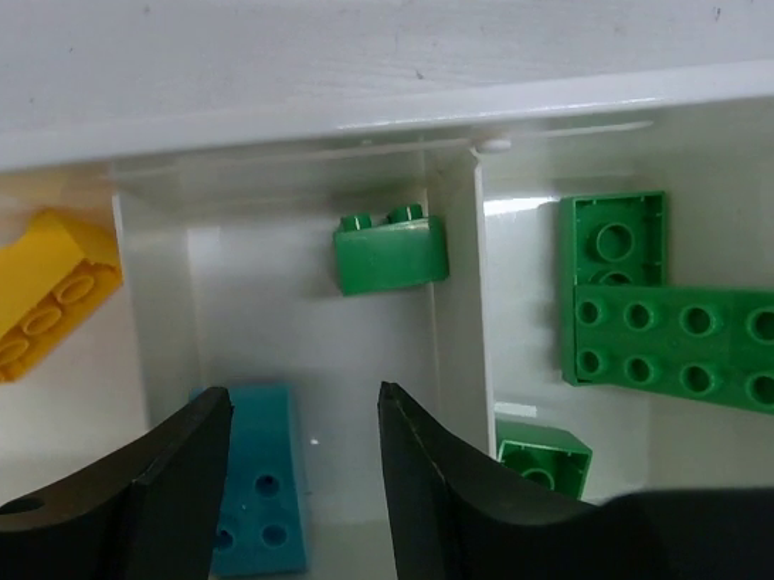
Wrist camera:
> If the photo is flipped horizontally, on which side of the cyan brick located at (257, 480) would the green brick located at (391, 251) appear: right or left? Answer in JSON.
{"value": "left"}
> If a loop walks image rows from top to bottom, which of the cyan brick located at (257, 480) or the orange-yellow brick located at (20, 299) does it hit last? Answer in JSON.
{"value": "the cyan brick"}
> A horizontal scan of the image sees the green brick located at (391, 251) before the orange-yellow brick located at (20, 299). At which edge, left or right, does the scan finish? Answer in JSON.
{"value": "left"}
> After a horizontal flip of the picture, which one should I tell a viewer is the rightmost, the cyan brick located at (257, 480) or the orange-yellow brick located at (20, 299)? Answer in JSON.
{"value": "the orange-yellow brick"}
